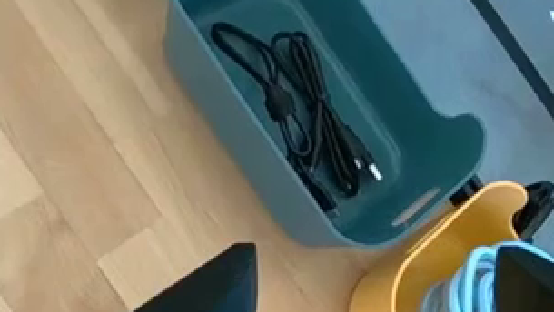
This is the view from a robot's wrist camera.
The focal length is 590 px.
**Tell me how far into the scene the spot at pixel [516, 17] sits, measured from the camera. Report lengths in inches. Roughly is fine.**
Its depth is about 73 inches.

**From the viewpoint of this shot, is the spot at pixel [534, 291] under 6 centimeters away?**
No.

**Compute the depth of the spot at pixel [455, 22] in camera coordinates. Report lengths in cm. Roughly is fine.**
That's 175 centimeters.

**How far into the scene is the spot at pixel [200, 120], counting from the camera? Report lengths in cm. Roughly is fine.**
I'd say 39 centimeters.

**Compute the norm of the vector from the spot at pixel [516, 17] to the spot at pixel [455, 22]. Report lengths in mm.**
approx 273 millimeters

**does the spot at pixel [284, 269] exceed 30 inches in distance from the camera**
No.

